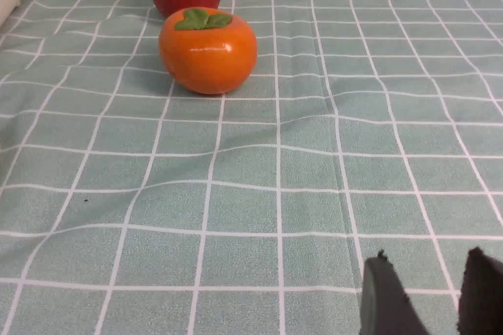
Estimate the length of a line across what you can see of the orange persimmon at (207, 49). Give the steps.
Actual size ~ 8.3 cm
Opposite edges: (162, 27), (252, 71)
Apparent size = sqrt((252 - 162)**2 + (71 - 27)**2) = 100 px
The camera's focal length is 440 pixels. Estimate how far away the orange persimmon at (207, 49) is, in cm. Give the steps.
Distance = focal length * actual size / apparent size = 440 * 8.3 / 100 = 36.5 cm
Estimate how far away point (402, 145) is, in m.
0.33
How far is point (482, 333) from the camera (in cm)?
9.9
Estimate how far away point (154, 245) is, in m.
0.27
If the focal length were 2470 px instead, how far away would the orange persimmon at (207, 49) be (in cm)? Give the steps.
Distance = focal length * actual size / apparent size = 2470 * 8.3 / 100 = 205.0 cm
